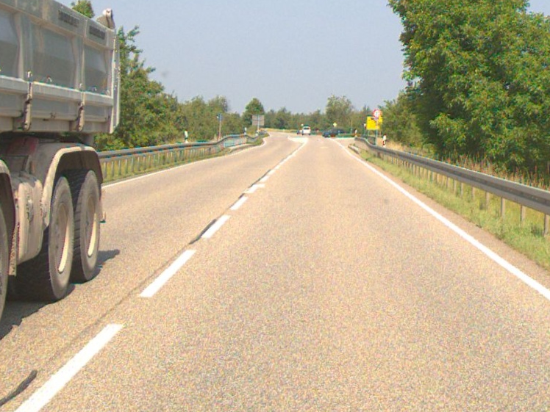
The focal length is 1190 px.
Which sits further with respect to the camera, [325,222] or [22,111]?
[325,222]

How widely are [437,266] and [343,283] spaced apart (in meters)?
1.98

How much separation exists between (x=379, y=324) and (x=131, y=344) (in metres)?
2.03

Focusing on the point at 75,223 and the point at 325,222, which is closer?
the point at 75,223

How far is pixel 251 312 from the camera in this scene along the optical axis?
33.0 feet

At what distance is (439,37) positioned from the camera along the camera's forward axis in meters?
53.0

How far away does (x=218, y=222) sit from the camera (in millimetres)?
19298

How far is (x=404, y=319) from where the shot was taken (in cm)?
962

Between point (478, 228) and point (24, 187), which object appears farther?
point (478, 228)

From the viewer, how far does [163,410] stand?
6.60 meters

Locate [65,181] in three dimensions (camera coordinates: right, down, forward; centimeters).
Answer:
(-187, -21, 1079)

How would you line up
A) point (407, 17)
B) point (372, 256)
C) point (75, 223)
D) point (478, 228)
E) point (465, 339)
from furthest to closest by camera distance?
point (407, 17), point (478, 228), point (372, 256), point (75, 223), point (465, 339)

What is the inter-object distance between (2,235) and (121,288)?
2.74 meters

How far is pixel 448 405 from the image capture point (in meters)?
6.64

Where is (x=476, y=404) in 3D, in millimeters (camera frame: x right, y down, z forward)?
(1132, 1062, 6681)

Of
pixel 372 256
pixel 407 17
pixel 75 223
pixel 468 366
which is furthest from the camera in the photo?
pixel 407 17

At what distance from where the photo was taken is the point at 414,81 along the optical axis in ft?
191

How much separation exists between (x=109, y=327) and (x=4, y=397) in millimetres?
2359

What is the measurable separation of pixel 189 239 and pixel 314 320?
23.3 ft

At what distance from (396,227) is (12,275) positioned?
10.5 meters

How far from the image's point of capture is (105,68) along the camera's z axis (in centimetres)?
1236

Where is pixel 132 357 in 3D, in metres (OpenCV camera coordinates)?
(-0.93, 0.95, 7.97)

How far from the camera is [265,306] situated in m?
10.3
